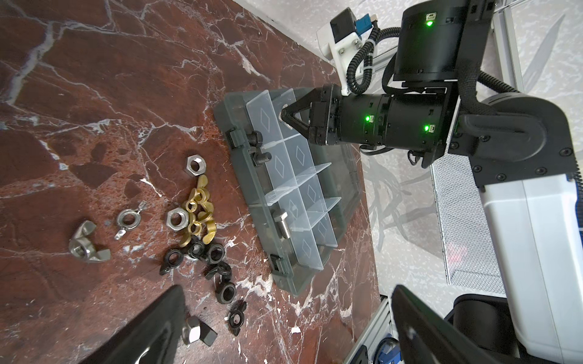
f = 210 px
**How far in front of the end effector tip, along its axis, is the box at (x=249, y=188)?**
Around 203 millimetres forward.

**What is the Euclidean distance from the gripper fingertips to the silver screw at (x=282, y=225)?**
Around 264 millimetres to the silver screw at (x=282, y=225).

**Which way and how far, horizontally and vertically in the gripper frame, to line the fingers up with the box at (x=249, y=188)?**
It's 57 millimetres left and 56 millimetres down.

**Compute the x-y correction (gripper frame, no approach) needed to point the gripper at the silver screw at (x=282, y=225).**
You'd move 10 millimetres left and 137 millimetres down.

